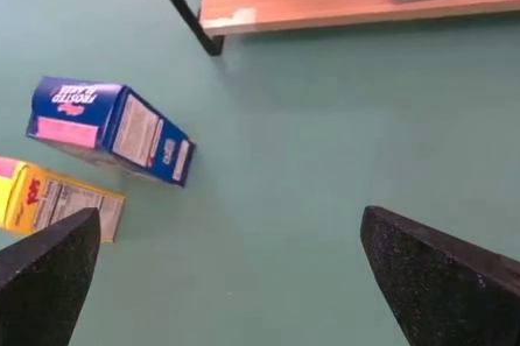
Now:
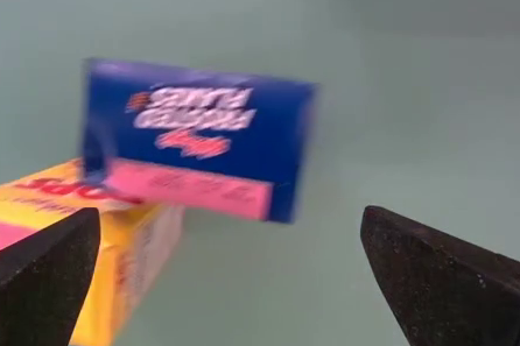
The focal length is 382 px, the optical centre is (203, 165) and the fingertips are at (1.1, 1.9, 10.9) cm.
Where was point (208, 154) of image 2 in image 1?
[75, 114]
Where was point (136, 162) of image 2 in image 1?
[49, 118]
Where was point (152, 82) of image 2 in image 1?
[62, 83]
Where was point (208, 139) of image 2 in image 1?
[77, 107]
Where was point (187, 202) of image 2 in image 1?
[65, 138]
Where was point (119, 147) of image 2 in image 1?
[43, 111]
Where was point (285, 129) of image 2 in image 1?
[108, 103]
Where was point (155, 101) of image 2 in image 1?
[61, 91]
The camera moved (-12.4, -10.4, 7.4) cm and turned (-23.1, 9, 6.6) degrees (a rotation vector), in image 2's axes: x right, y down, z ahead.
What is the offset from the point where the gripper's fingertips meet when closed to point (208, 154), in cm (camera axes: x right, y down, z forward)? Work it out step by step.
Match in image 1: (75, 114)
Lens distortion: small
With the camera's turn undone = (75, 114) rotated by (23.1, -9, -6.6) degrees = (-39, -49)
Disparity in x = -39 - 208 = -247 px
Pixels from centre = -39 - 203 = -242 px
Depth = (focal length * move right - pixels from centre * move ahead) / disparity = (382 * (-12.4) - (-242) * 7.4) / (-247) = (-4736.8 - (-1790.8)) / (-247) = -2946 / (-247) = 11.9 cm
Right of the camera = (x - centre x) * depth / focal length = (208 - 203) * 11.9 / 382 = 0.2 cm
Down from the camera = (y - centre y) * depth / focal length = (154 - 165) * 11.9 / 382 = -0.3 cm
Offset = (right, down, depth) - fingertips = (0.2, -0.3, 11.9) - (1.1, 1.9, 10.9) = (-0.9, -2.2, 1.0) cm
Between the fingers? no
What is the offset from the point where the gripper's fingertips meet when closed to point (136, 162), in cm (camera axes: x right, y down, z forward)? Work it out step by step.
Match in image 1: (49, 118)
Lens distortion: small
With the camera's turn undone = (49, 118) rotated by (23.1, -9, -6.6) degrees = (-72, -41)
Disparity in x = -72 - 136 = -208 px
Pixels from centre = -72 - 203 = -275 px
Depth = (focal length * move right - pixels from centre * move ahead) / disparity = (382 * (-12.4) - (-275) * 7.4) / (-208) = (-4736.8 - (-2035)) / (-208) = -2701.8 / (-208) = 13.0 cm
Right of the camera = (x - centre x) * depth / focal length = (136 - 203) * 13.0 / 382 = -2.3 cm
Down from the camera = (y - centre y) * depth / focal length = (162 - 165) * 13.0 / 382 = -0.1 cm
Offset = (right, down, depth) - fingertips = (-2.3, -0.1, 13.0) - (1.1, 1.9, 10.9) = (-3.4, -2.0, 2.1) cm
Between the fingers? no
